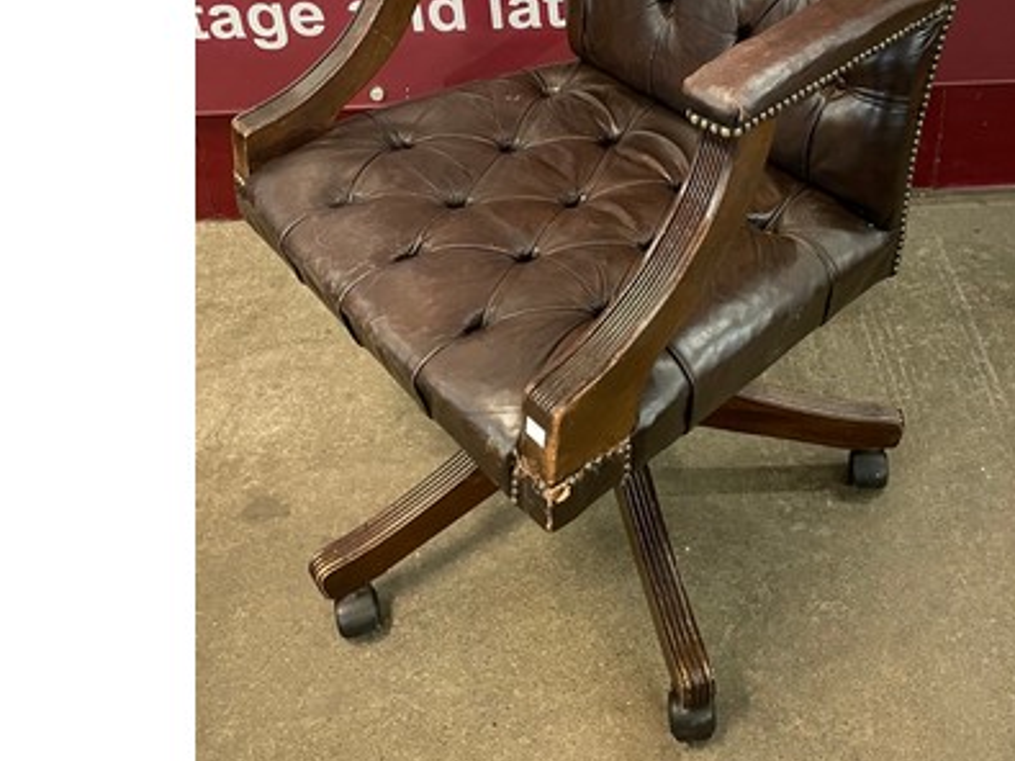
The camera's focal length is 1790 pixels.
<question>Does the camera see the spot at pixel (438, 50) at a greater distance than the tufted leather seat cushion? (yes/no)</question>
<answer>Yes.</answer>
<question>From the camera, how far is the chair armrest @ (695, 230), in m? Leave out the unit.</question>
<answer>1.53</answer>
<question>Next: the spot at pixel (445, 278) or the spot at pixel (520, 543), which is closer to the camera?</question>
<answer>spot at pixel (445, 278)</answer>
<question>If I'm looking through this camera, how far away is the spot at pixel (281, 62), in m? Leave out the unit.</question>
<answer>2.48</answer>
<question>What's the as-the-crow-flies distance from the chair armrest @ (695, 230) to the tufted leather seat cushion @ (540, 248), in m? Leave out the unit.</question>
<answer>0.25</answer>
